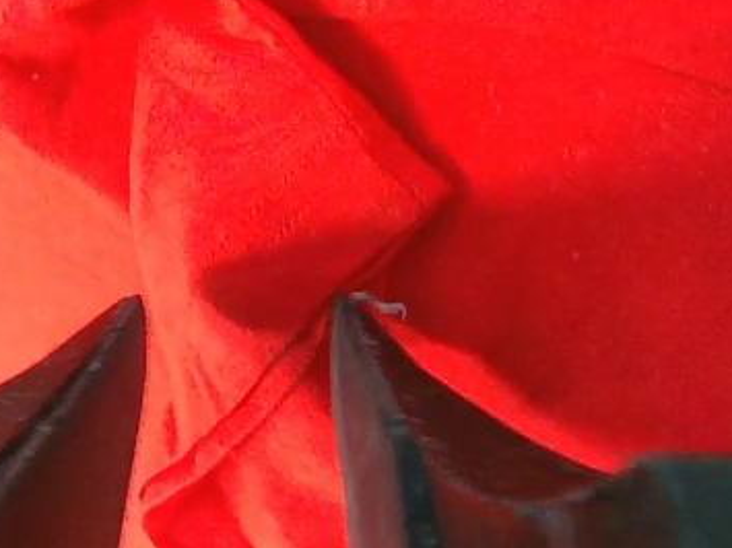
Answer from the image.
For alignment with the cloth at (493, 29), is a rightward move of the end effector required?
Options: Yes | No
Yes
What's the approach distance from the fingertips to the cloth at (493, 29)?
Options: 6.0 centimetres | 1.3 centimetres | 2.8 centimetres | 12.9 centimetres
1.3 centimetres
